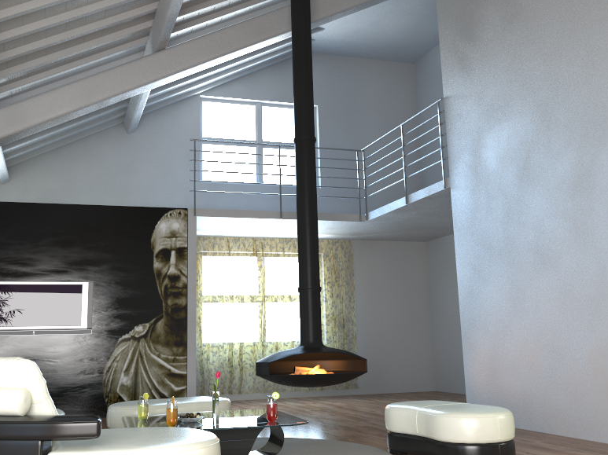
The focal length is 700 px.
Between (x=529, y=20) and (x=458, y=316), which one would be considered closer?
(x=529, y=20)

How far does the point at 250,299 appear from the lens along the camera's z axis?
15.9m

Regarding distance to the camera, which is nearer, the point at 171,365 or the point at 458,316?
the point at 171,365

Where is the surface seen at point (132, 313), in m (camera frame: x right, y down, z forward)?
(-2.15, 1.08, 8.71)

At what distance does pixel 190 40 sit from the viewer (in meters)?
7.87

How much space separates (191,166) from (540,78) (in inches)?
239

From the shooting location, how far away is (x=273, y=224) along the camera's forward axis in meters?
9.96

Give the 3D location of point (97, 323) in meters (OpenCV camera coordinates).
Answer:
(-2.54, 1.18, 8.55)

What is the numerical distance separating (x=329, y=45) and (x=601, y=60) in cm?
665

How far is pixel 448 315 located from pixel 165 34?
658 cm

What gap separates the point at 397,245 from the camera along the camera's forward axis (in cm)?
1198

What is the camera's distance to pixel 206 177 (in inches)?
440

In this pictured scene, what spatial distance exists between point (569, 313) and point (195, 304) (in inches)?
185

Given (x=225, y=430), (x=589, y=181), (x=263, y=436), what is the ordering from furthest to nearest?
(x=263, y=436), (x=589, y=181), (x=225, y=430)

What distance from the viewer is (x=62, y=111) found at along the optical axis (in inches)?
285

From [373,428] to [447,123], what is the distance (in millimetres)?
3432

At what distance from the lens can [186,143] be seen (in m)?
11.0

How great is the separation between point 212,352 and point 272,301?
6.47ft

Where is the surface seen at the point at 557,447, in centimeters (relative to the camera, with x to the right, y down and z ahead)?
(192, 167, 544)

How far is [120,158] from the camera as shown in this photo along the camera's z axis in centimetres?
1064

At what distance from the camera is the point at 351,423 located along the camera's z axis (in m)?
7.26

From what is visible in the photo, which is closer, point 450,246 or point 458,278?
point 458,278

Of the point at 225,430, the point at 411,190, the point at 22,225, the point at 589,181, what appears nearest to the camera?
the point at 225,430
